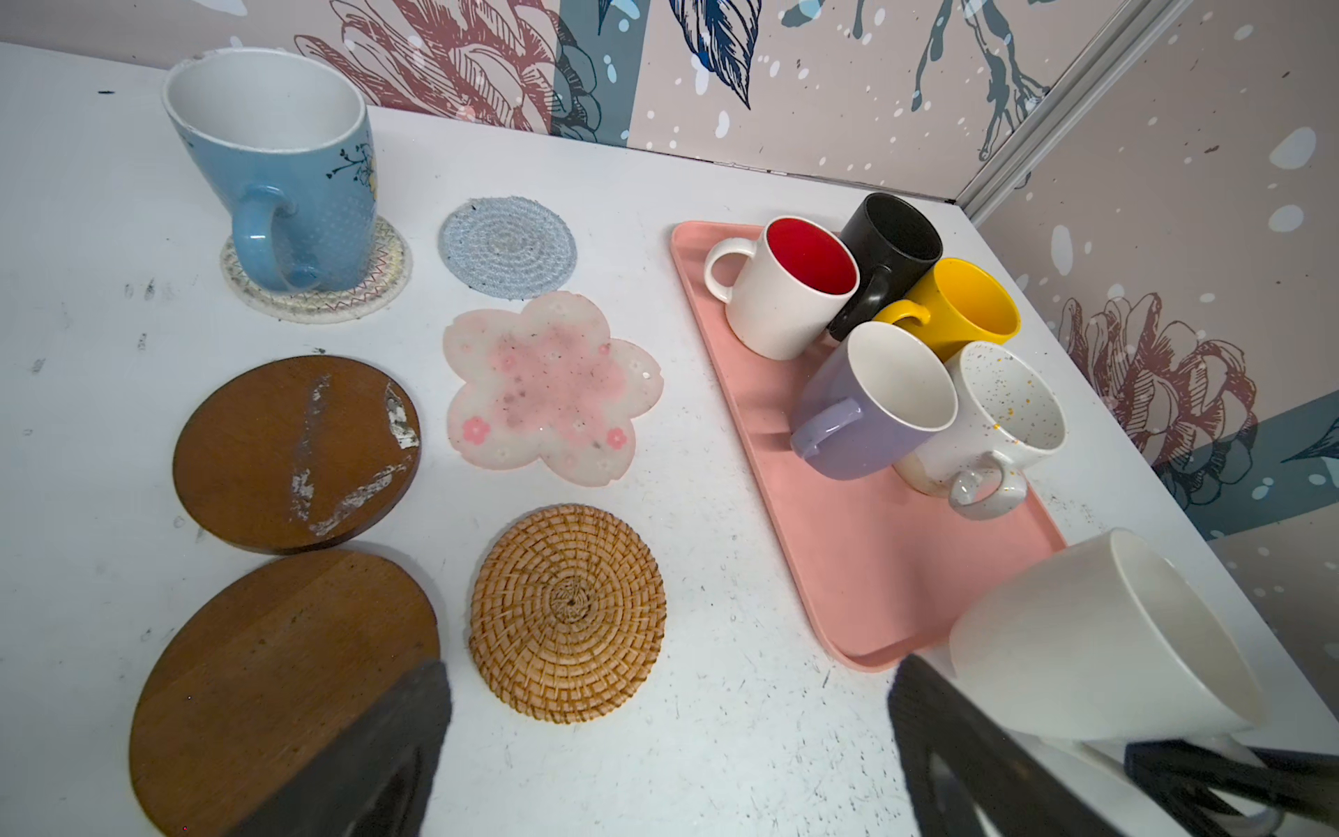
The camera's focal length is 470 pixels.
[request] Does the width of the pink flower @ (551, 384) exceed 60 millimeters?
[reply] yes
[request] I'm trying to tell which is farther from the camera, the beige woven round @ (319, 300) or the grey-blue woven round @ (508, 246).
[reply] the grey-blue woven round
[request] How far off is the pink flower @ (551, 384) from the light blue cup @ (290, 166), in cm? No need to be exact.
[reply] 17 centimeters
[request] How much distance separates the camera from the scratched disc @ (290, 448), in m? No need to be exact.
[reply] 0.25 meters
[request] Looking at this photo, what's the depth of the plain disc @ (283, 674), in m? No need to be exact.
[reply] 0.21 meters
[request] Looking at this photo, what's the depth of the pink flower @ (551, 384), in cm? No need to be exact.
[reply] 33 centimeters
